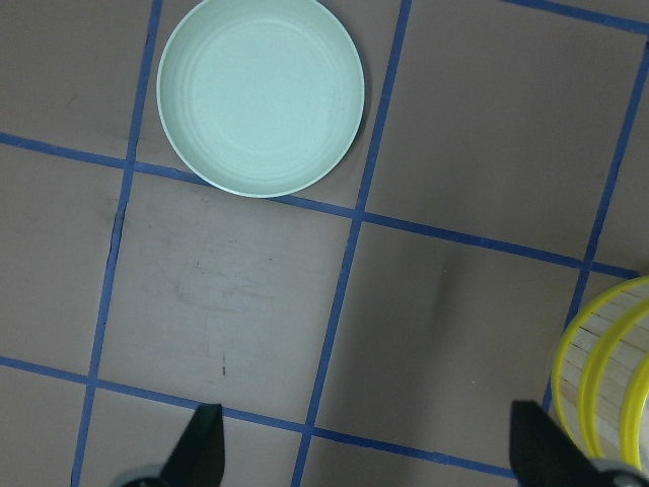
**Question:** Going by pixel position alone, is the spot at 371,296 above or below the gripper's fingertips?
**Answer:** Above.

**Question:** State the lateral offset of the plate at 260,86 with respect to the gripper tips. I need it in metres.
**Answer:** Left 0.080 m.

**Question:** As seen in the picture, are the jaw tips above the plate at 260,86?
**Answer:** No.

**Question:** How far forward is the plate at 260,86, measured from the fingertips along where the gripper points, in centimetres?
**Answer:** 33.2 cm.

